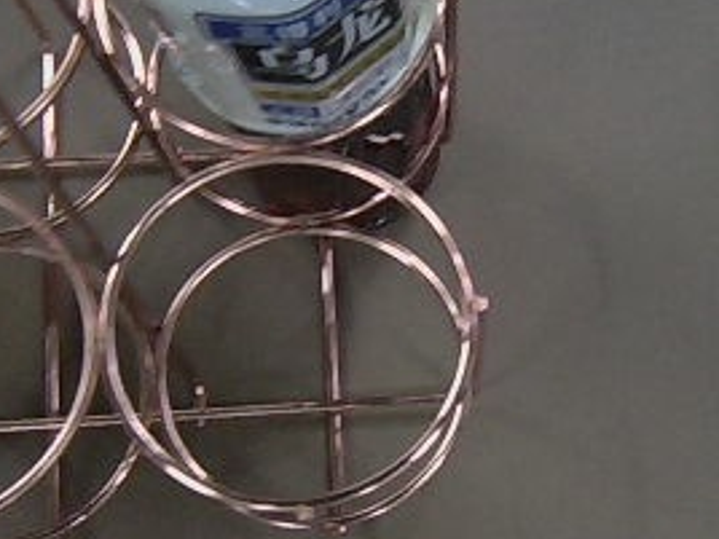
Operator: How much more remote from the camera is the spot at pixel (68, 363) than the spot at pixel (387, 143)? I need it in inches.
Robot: 2.4 in
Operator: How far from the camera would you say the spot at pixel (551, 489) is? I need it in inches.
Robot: 15.4 in
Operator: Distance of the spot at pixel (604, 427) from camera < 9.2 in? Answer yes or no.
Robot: No
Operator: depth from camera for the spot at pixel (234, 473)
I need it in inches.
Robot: 15.7 in
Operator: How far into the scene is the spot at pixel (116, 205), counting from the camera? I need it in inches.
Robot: 16.8 in
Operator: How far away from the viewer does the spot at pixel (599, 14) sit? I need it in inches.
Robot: 17.2 in
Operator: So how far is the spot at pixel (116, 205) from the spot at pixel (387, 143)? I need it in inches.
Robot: 4.5 in
